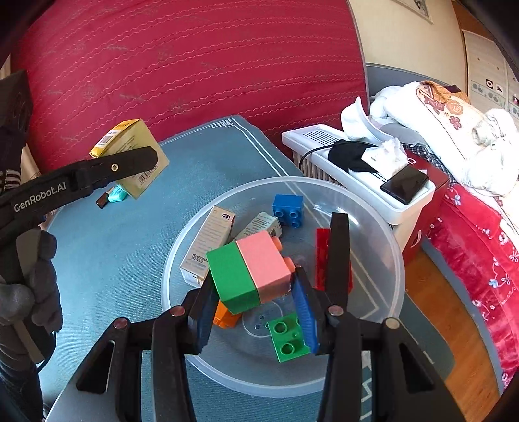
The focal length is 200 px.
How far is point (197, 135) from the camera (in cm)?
52.7
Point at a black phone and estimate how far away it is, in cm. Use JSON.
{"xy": [404, 184], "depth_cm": 36.1}
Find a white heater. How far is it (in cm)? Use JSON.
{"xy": [353, 181], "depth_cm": 42.9}
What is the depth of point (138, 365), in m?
0.054
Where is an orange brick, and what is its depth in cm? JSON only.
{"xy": [225, 316], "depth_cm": 14.8}
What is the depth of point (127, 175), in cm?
11.5
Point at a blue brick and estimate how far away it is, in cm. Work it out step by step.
Pixel: (288, 209)
Endpoints: (287, 225), (288, 194)
Apparent span = √((288 - 287)² + (225 - 194)²) = 31 px
True span ≈ 3.5 cm
Distance = focal length × true span / apparent span = 200 × 3.5 / 31 = 22.6 cm
